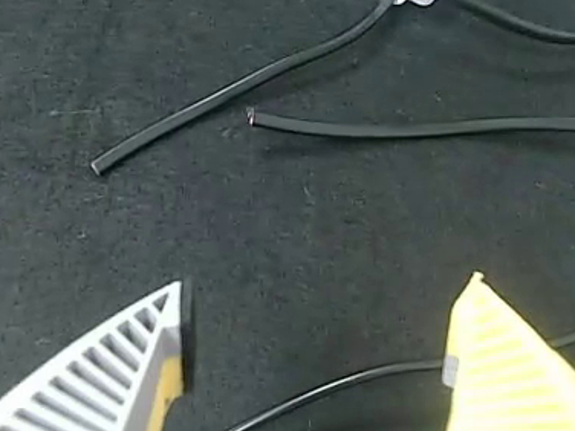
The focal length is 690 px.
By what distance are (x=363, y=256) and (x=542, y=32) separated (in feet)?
0.391

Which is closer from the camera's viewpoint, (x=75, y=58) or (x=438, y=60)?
(x=75, y=58)

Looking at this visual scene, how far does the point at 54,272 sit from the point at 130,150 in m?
0.047

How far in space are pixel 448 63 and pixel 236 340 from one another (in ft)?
0.428

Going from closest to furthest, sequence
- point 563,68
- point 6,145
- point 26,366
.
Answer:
point 26,366
point 6,145
point 563,68

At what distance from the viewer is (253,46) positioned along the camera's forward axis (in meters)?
0.250

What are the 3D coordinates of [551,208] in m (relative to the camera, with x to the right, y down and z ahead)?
(0.085, -0.003, 0.236)

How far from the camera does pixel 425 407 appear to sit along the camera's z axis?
0.201 m

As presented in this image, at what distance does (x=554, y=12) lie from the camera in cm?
27.7

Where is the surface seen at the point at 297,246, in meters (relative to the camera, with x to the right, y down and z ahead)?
(0.003, 0.010, 0.217)

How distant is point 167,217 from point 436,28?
128 millimetres

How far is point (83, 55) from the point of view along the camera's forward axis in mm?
239

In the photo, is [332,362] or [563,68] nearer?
[332,362]

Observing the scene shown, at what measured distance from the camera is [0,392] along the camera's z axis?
0.609 ft

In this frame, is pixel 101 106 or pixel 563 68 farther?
pixel 563 68

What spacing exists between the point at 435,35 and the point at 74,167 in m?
0.142

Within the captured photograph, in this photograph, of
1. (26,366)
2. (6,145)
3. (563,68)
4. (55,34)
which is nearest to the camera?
(26,366)

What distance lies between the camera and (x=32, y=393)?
3.75 inches

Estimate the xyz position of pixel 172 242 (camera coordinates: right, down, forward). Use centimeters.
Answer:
(-3.5, 0.8, 21.2)

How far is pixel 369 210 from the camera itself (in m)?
0.226

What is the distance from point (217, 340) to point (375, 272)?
2.07 inches

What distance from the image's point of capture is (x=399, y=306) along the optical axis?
213mm

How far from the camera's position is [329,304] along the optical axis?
21.0 centimetres
